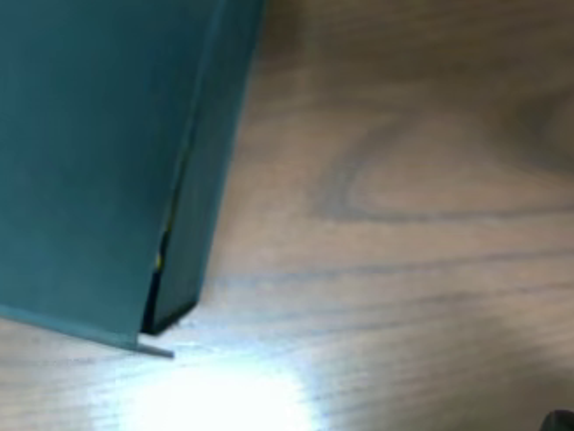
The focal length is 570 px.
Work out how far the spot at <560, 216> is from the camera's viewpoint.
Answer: ~27.9 cm
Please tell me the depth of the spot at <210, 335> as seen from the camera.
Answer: ~27.9 cm
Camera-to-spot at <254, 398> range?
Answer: ~27.8 cm
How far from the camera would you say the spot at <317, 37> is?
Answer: ~28.2 cm
